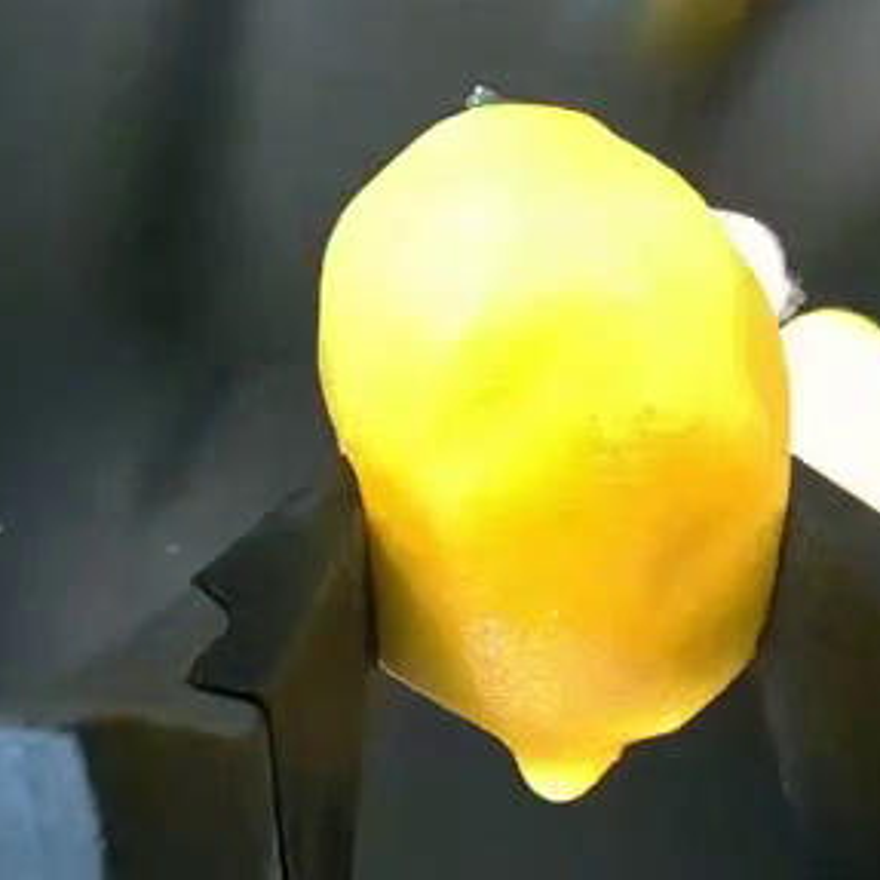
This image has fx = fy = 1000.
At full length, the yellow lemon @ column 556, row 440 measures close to 6.4 centimetres.
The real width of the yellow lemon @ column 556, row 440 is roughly 4.1 centimetres.
